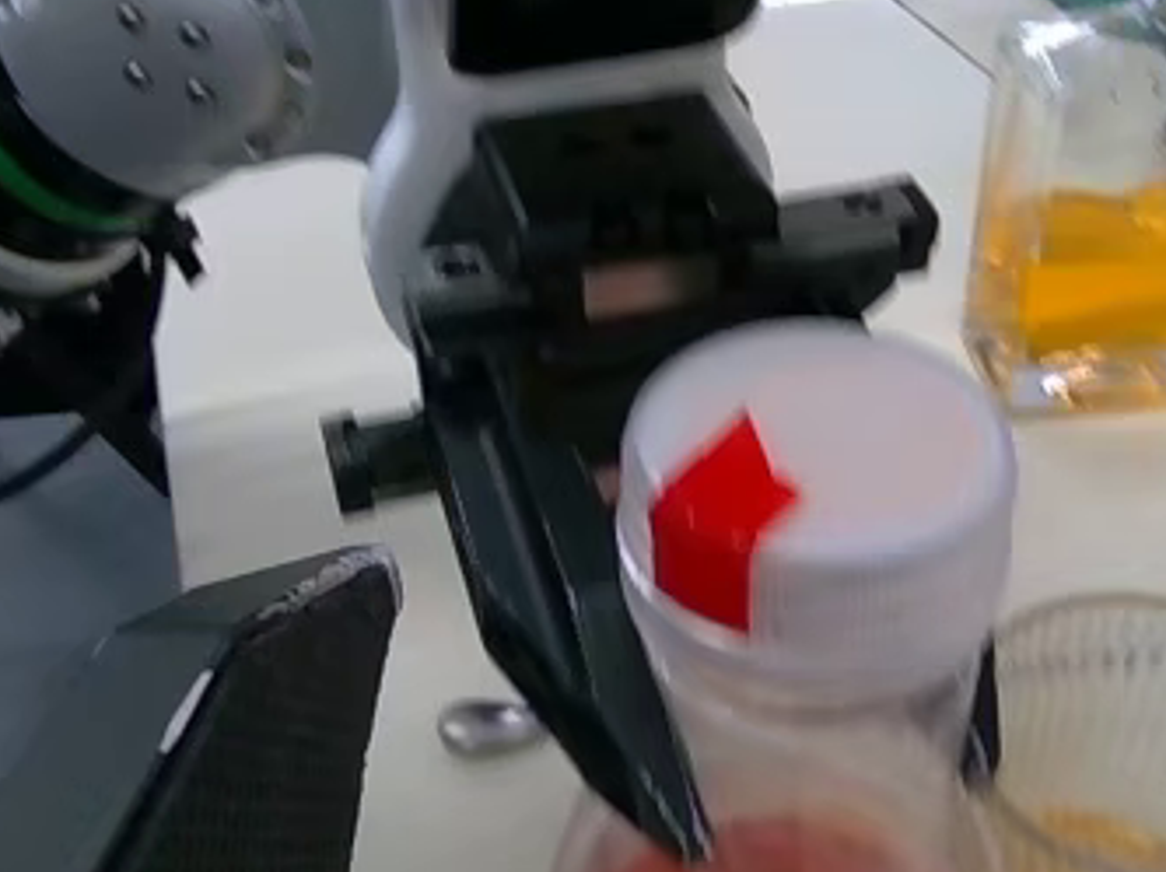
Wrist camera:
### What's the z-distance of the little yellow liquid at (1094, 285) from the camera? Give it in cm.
43.3 centimeters

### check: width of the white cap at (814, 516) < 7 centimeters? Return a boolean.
true

